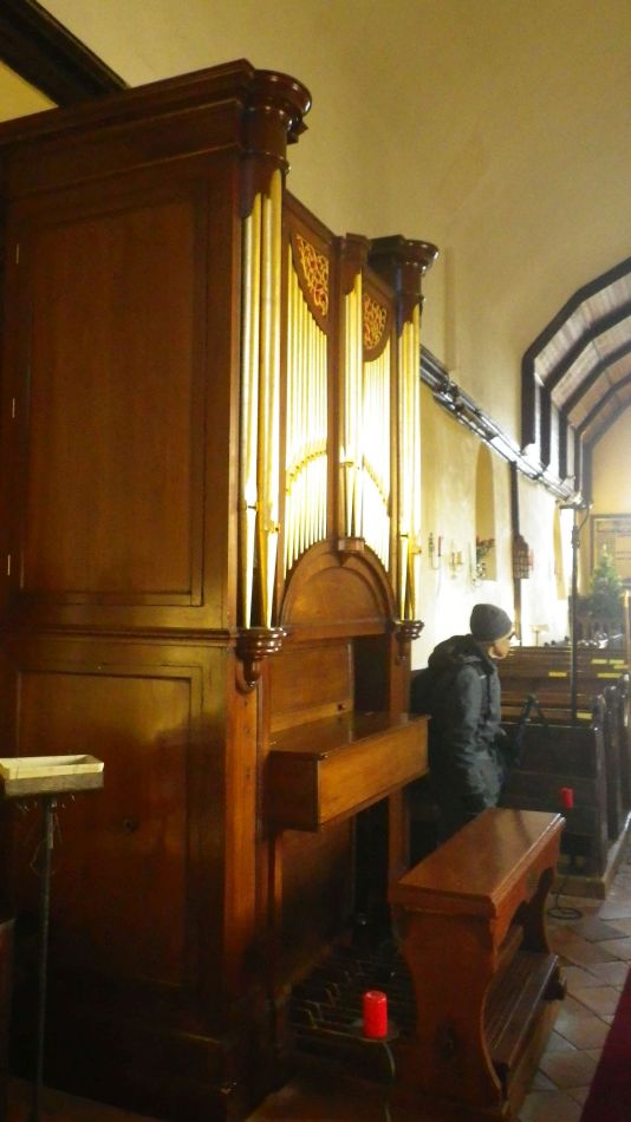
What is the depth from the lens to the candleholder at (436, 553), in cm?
782.0
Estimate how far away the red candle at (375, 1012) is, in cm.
210.0
